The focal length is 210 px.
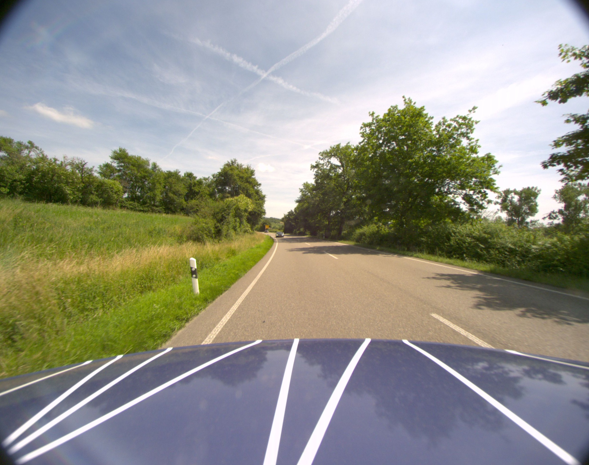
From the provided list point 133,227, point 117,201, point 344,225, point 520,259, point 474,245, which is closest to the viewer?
point 520,259

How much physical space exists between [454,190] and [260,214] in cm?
3202

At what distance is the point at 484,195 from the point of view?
50.0 feet

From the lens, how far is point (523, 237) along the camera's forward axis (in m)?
8.63

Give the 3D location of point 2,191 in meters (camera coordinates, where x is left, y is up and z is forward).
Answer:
(25.17, 3.55, 18.57)

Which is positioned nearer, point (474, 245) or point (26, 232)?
point (26, 232)

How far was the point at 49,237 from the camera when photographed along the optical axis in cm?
779

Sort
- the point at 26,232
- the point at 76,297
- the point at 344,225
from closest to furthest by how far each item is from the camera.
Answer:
the point at 76,297 → the point at 26,232 → the point at 344,225

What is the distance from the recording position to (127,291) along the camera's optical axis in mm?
5362

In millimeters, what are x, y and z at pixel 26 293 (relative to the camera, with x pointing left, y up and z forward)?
(4236, -963, 3390)

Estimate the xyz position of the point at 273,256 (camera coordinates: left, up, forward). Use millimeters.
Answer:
(1389, -1629, 14425)

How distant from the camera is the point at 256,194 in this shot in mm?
41743

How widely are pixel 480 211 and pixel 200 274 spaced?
17.9 meters

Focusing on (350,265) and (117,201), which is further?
(117,201)

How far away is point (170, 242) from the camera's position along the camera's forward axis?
13454 millimetres

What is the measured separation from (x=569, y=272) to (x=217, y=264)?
1345cm

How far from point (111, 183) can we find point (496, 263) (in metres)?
39.6

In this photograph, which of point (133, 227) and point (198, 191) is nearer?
point (133, 227)

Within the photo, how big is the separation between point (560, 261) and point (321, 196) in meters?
27.7

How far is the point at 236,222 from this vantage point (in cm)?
2675

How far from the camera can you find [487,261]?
960cm

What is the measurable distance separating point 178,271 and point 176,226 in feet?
36.3

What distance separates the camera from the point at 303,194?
44.3 m
